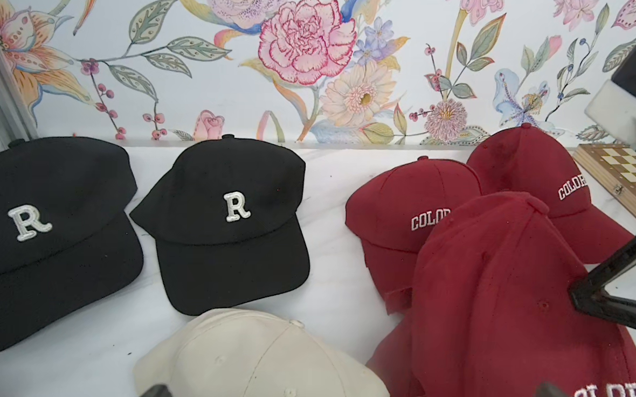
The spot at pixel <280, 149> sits 49.2 centimeters from the camera.
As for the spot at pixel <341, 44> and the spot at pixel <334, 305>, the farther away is the spot at pixel <341, 44>.
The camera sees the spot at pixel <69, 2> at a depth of 52.8 centimeters.
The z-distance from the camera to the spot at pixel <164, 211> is 46.3 centimeters.
